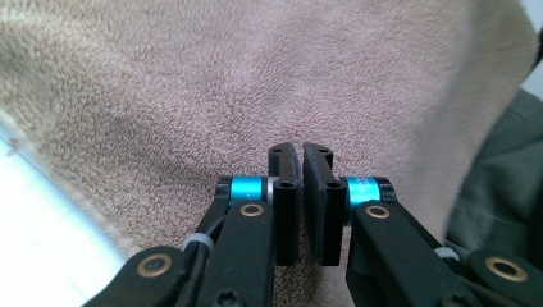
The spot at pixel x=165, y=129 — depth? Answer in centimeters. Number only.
11.5
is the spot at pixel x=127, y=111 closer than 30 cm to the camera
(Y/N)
Y
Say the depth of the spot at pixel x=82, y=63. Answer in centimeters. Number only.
11.8
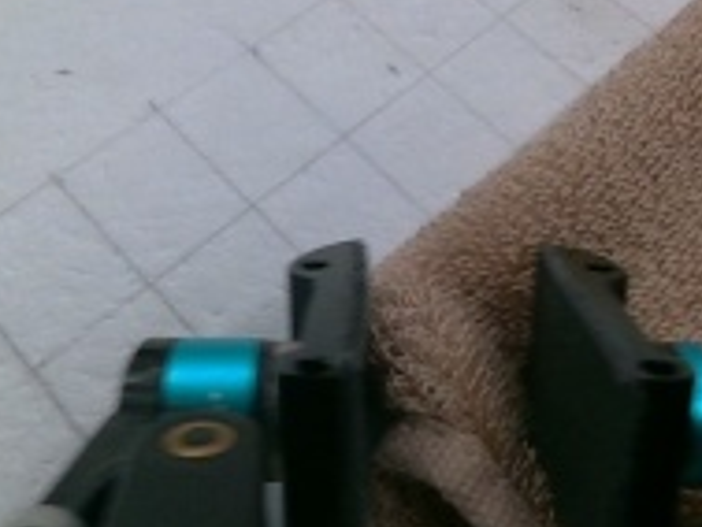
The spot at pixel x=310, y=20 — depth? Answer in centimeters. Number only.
14.3
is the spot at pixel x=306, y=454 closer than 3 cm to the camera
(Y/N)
N
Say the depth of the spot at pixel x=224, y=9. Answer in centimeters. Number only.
14.3
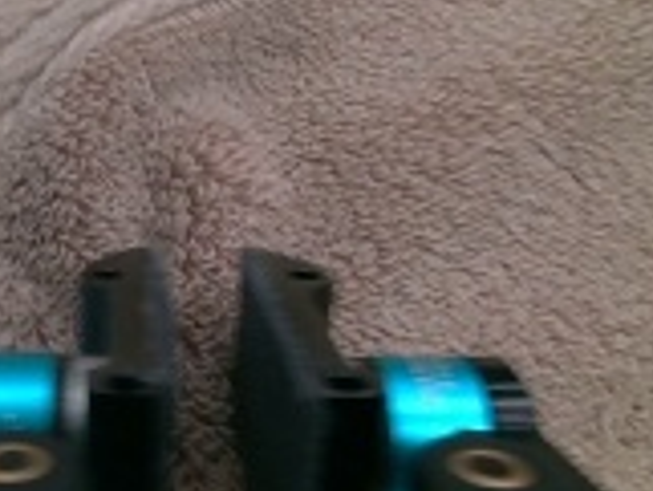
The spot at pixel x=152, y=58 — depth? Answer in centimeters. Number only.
11.9
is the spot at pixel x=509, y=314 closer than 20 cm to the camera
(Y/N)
Y
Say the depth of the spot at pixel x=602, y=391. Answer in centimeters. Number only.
11.4
